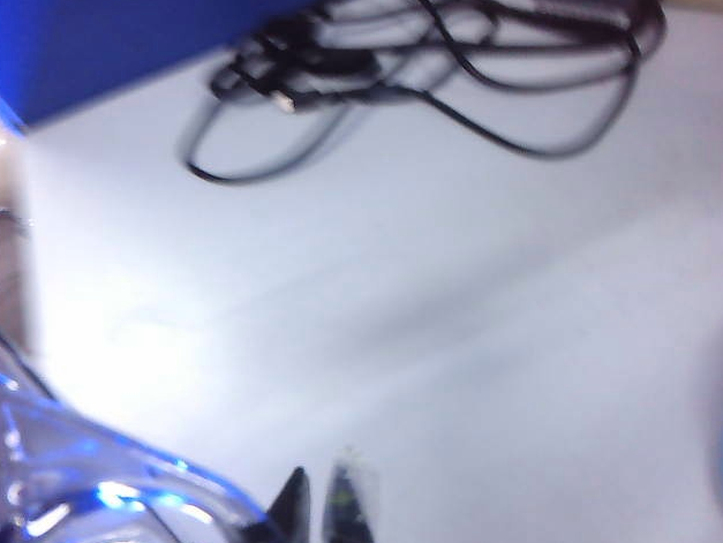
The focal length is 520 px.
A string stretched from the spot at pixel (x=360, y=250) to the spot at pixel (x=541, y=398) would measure 103 millimetres.
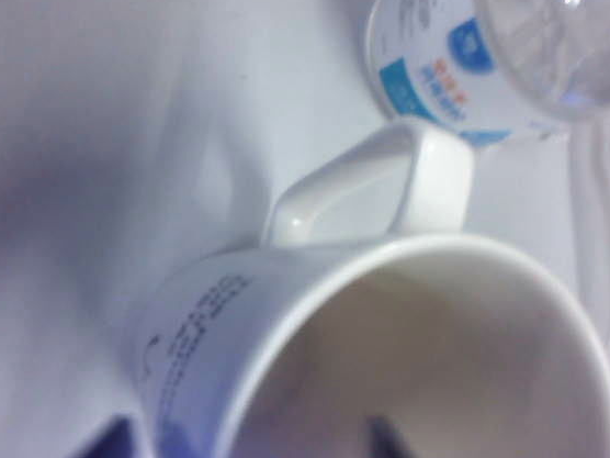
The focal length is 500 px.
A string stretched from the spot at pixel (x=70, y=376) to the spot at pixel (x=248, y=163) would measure 98 millimetres.
